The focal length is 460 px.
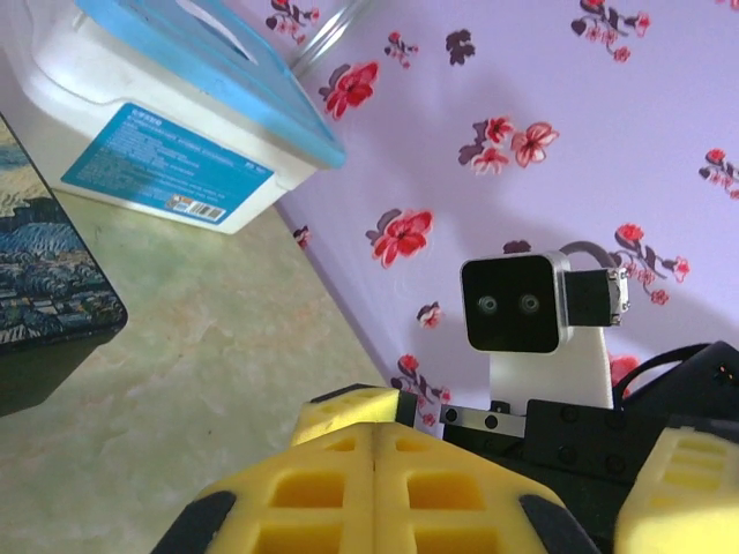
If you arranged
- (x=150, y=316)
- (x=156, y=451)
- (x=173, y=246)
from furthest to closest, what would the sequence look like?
(x=173, y=246), (x=150, y=316), (x=156, y=451)

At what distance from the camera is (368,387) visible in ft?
0.674

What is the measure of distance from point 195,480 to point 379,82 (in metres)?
0.670

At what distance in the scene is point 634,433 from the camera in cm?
15.7

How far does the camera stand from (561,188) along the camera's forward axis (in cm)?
65.7

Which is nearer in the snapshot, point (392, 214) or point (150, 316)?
point (150, 316)

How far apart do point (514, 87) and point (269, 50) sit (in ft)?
1.196

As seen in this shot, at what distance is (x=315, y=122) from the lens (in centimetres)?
52.0

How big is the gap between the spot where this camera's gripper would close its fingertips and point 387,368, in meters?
0.667

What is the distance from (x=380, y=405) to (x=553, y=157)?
59.2cm

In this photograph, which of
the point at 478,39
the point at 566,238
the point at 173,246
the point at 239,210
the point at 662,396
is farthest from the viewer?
the point at 478,39

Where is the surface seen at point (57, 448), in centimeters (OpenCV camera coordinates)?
(-18.7, 10.3, 26.8)

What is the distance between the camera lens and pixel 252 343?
48.1cm

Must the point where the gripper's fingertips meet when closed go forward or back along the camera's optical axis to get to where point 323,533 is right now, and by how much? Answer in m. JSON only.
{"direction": "back", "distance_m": 0.038}

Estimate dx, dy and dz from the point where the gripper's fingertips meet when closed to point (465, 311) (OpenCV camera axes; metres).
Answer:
(0.043, -0.014, 0.112)

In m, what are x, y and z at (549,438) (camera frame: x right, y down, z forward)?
(0.069, 0.062, 0.173)

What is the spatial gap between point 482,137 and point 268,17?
1.271 ft

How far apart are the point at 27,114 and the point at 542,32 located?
0.663 metres

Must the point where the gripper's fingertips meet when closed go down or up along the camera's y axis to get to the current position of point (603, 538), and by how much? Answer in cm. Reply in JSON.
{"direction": "down", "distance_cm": 6.0}

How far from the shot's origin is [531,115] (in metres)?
0.676

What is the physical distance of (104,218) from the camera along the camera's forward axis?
0.424 metres

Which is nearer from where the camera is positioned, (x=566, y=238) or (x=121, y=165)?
(x=121, y=165)

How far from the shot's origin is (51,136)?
1.142ft

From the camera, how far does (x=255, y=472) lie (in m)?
0.070

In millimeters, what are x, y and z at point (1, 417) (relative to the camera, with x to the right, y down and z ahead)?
(-210, 80, 257)

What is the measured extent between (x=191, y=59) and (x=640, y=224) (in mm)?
584

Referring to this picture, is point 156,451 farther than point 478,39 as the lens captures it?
No
